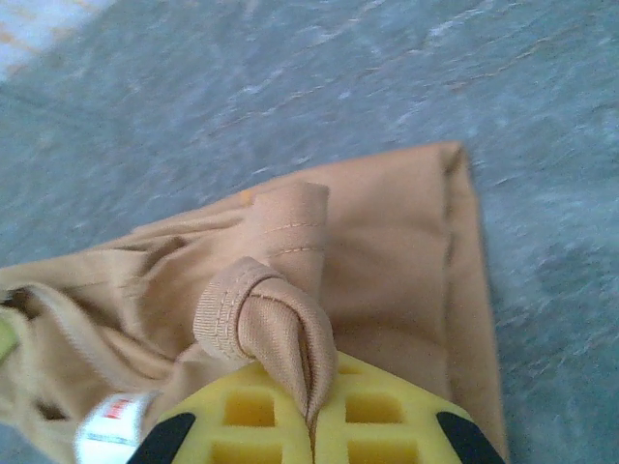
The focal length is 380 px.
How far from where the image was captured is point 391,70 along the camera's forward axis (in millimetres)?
191

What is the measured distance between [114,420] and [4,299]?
95 millimetres

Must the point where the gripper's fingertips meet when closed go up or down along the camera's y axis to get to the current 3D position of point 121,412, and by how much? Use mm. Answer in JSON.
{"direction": "down", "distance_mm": 30}

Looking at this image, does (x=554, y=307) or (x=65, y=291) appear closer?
(x=554, y=307)

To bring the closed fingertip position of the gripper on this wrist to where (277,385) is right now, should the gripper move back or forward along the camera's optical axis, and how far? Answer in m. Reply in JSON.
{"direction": "back", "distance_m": 0.021}

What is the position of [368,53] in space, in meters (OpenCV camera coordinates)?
(0.029, -0.093, 0.199)

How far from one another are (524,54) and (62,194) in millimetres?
416

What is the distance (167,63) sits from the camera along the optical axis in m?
0.30

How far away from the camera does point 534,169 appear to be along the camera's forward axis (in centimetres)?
15.1

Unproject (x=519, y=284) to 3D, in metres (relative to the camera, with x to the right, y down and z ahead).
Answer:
(0.082, 0.022, 0.150)

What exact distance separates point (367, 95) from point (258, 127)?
7.5cm

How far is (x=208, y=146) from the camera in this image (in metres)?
0.26

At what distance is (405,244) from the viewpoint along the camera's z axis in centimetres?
16.2

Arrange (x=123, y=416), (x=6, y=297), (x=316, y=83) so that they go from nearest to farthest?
(x=123, y=416), (x=6, y=297), (x=316, y=83)

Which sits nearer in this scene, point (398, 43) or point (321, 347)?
point (321, 347)

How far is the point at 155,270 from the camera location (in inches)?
6.55

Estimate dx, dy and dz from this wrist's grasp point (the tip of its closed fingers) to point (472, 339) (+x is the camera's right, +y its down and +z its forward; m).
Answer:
(0.063, 0.009, 0.057)

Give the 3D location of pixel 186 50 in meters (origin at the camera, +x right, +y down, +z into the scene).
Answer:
(-0.099, -0.138, 0.291)

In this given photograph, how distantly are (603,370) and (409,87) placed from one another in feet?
0.47

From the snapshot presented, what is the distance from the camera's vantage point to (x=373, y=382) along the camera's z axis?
7.4 cm

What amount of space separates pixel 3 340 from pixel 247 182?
14.6cm

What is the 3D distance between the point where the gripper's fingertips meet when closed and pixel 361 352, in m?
0.06

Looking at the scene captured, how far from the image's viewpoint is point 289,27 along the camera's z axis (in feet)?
0.77

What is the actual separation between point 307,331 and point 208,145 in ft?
0.72

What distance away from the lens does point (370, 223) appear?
0.551ft

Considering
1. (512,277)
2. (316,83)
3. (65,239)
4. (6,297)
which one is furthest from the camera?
(65,239)

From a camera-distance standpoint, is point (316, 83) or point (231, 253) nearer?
point (231, 253)
